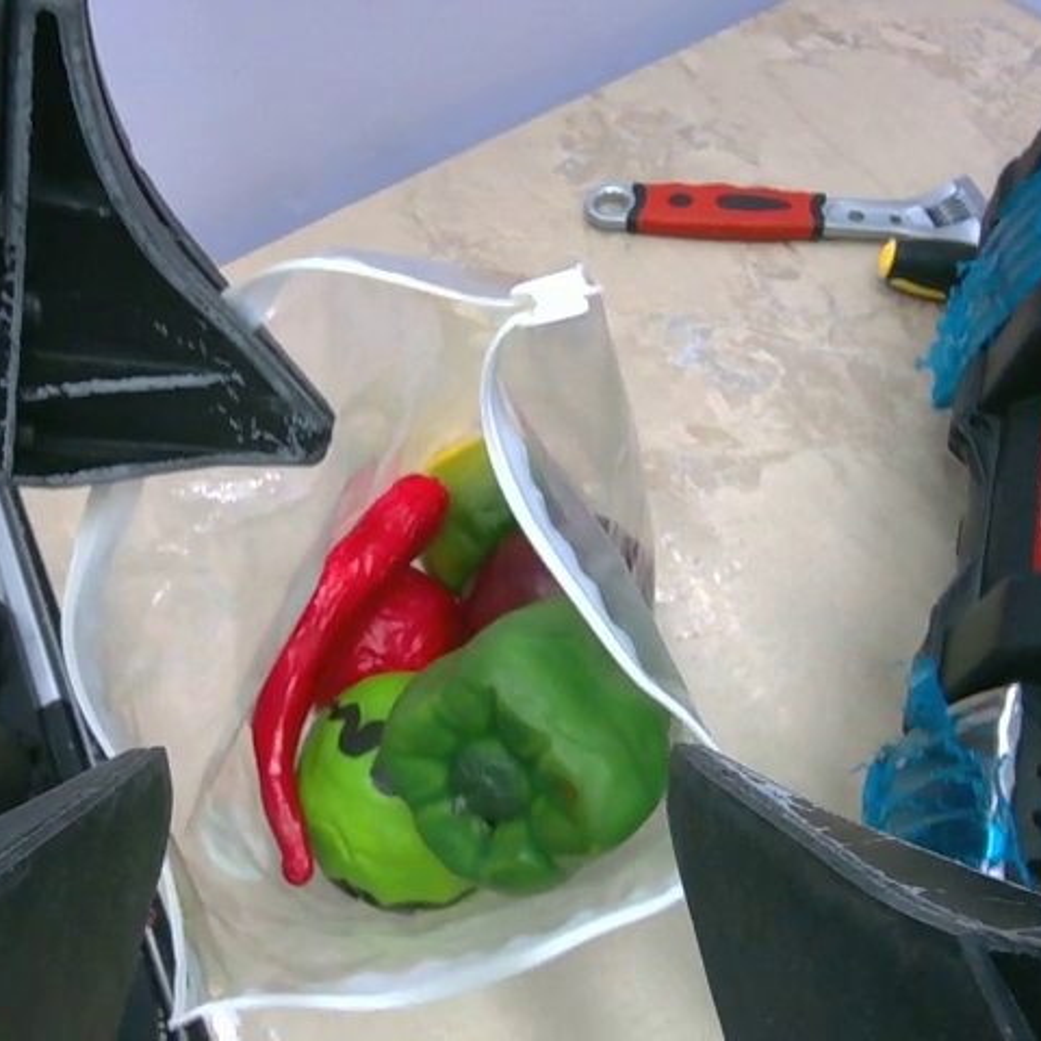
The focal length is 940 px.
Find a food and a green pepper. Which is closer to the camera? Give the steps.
Food: at (380, 866), depth ≈ 29.9 cm
Green pepper: at (528, 738), depth ≈ 24.6 cm
Depths: 24.6 < 29.9
Closer: green pepper
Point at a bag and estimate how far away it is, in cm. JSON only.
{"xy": [515, 384], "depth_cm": 22.0}
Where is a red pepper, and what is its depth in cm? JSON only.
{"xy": [406, 630], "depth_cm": 36.1}
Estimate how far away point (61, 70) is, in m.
0.16
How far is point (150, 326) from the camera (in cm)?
20.5
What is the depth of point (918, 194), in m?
0.54
